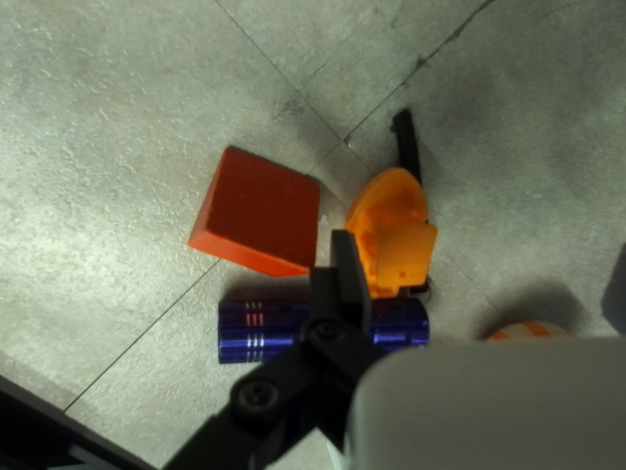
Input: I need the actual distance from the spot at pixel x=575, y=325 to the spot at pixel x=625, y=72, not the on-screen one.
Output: Approximately 12.1 centimeters
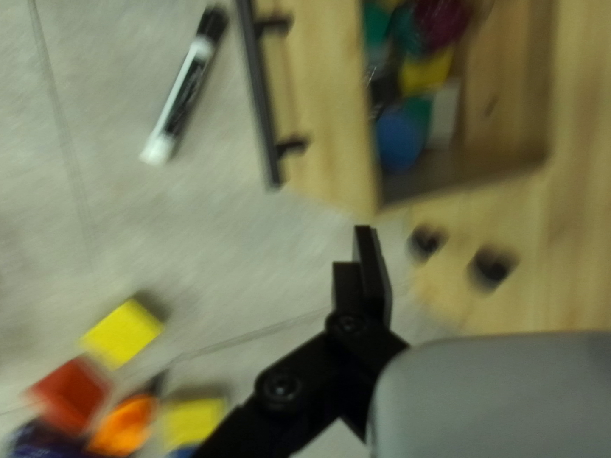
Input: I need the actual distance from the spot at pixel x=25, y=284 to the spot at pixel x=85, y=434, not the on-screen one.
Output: Approximately 14.0 centimeters
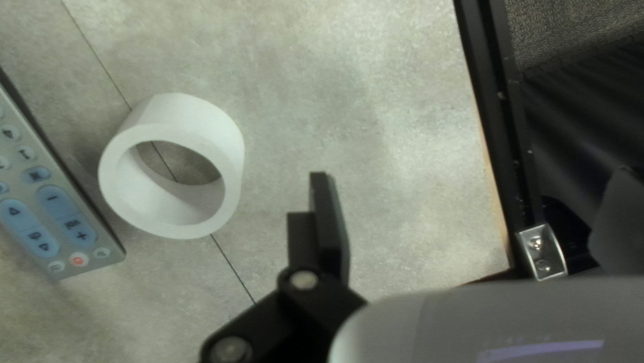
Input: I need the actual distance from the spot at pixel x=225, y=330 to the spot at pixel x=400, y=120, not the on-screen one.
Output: Approximately 18.1 centimeters
